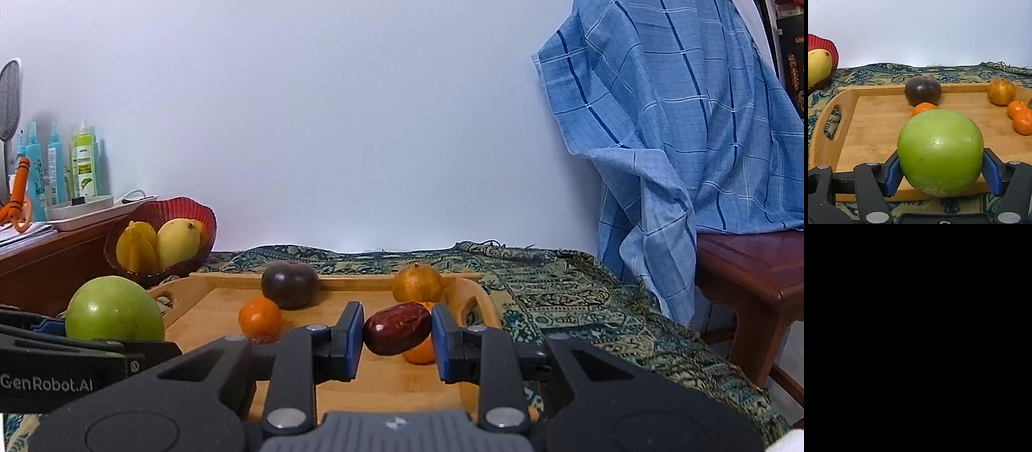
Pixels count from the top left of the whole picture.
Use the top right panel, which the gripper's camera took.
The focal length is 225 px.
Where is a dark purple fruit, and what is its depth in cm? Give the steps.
Position in the image: (923, 90)
Edges: (904, 92), (941, 90)
Size in pixels = sqrt((941 - 904)^2 + (92 - 90)^2) = 37 px
True size ≈ 6.5 cm
Depth = focal length * true size / size in pixels = 225 * 6.5 / 37 = 39.5 cm
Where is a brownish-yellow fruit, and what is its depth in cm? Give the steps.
Position in the image: (1001, 90)
Edges: (987, 87), (1014, 96)
Size in pixels = sqrt((1014 - 987)^2 + (96 - 87)^2) = 28 px
True size ≈ 5.2 cm
Depth = focal length * true size / size in pixels = 225 * 5.2 / 28 = 41.8 cm
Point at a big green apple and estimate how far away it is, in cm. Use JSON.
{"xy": [940, 151], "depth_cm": 11.5}
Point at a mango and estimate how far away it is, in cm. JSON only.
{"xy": [815, 68], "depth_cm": 43.0}
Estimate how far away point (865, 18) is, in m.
0.642
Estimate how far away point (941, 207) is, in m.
0.221
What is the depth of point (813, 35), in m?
0.536
